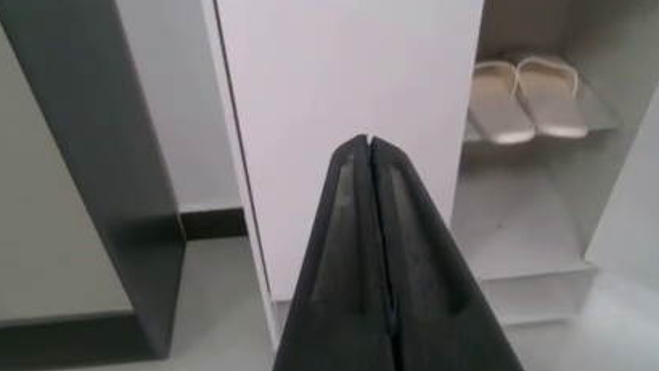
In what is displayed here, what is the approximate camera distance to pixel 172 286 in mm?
883

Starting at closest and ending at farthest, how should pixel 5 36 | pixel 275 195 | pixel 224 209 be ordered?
1. pixel 5 36
2. pixel 275 195
3. pixel 224 209

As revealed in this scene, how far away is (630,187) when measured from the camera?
2.146 ft

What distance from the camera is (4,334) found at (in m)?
0.77

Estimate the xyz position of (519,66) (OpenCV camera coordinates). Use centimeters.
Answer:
(25.5, -16.0, 70.2)

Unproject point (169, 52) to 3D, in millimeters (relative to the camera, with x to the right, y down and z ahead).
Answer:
(-235, -196, 766)

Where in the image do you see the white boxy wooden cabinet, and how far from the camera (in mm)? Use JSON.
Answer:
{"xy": [344, 58], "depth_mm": 498}

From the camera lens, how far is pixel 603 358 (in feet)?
2.64

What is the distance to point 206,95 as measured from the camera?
81.8cm

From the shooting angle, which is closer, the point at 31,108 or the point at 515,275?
the point at 31,108

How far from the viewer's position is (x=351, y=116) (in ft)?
1.78

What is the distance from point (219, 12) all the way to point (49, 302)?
48.0 centimetres

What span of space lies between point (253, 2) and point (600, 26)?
0.49 metres

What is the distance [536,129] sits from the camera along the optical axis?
0.65 m

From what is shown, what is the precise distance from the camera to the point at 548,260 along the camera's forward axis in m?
0.77

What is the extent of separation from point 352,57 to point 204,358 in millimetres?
552

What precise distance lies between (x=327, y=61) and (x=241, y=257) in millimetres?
546

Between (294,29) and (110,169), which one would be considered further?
(110,169)
